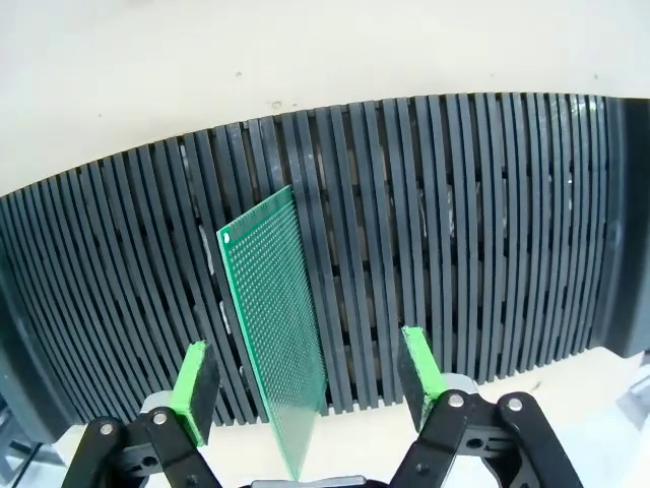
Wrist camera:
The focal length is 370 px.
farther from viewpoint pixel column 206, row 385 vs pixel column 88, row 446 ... Pixel column 206, row 385
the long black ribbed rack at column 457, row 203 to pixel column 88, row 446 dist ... 7.3 inches
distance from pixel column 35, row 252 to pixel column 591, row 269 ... 13.8 inches
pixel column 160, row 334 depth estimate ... 7.7 inches
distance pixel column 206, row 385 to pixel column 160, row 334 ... 3.7 inches
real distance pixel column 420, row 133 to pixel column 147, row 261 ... 6.1 inches
